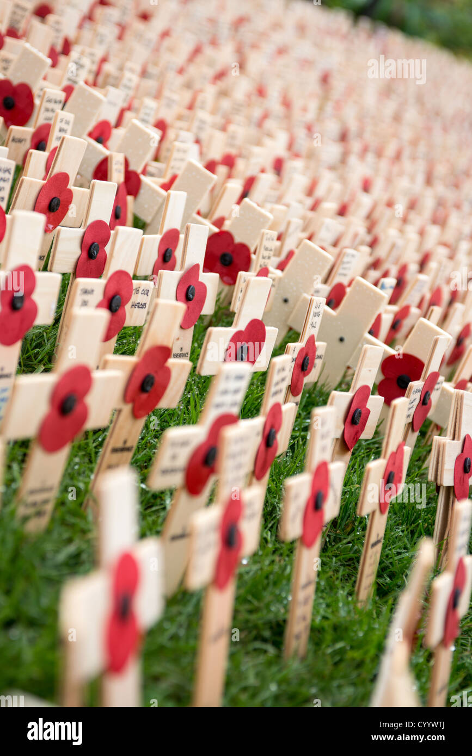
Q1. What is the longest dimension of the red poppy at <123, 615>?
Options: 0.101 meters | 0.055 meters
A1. 0.055 meters

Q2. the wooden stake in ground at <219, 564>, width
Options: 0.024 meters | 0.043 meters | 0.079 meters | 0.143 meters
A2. 0.024 meters

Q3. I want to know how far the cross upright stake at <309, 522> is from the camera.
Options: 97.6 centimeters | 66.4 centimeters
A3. 66.4 centimeters

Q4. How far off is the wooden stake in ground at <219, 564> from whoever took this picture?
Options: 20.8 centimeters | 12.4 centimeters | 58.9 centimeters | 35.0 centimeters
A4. 58.9 centimeters

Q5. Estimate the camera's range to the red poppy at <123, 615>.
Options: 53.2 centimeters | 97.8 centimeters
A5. 53.2 centimeters

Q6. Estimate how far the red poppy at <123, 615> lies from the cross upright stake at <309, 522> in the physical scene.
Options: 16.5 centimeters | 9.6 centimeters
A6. 16.5 centimeters

